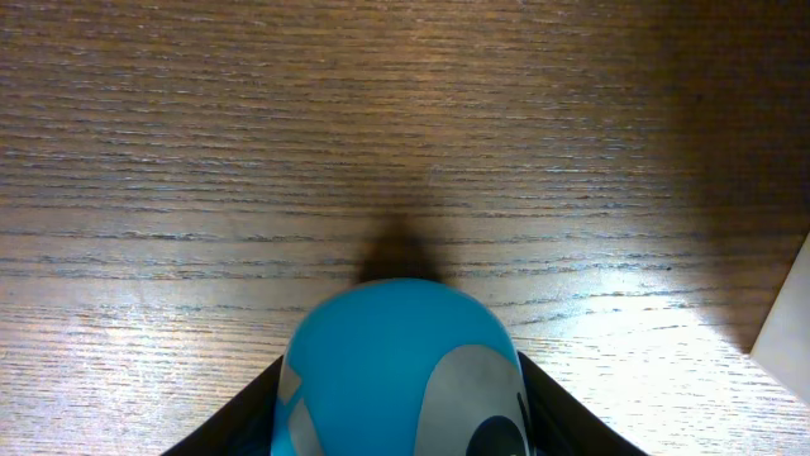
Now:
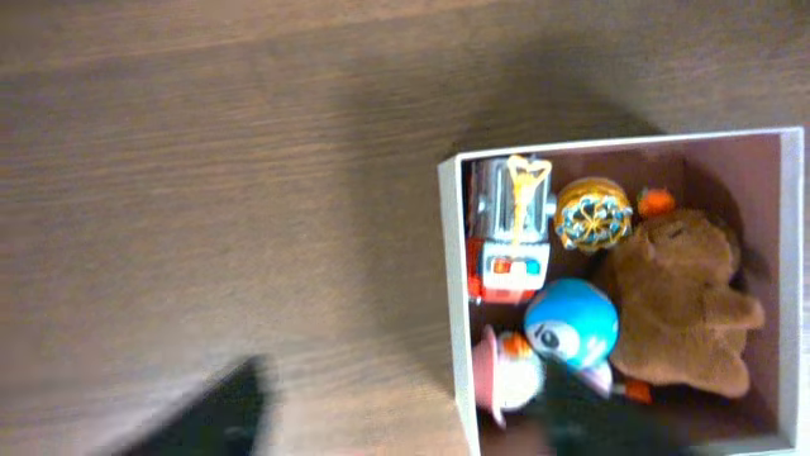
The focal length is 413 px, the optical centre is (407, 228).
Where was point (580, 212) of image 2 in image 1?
out of view
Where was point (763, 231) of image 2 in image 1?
out of view
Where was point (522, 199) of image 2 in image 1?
out of view
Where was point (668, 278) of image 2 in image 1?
out of view
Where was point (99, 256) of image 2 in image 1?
out of view
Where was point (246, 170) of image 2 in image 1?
out of view
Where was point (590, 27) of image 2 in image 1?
out of view
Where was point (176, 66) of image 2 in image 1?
out of view
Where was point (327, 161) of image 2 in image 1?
out of view
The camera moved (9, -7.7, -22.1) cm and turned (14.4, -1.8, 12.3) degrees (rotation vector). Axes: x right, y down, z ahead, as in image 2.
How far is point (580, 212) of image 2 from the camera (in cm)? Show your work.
Same point in image 1: out of view, so can't triangulate
Depth by eye ≈ 28.4 cm
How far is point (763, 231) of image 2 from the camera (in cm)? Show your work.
Same point in image 1: out of view, so can't triangulate
Depth by eye ≈ 24.2 cm
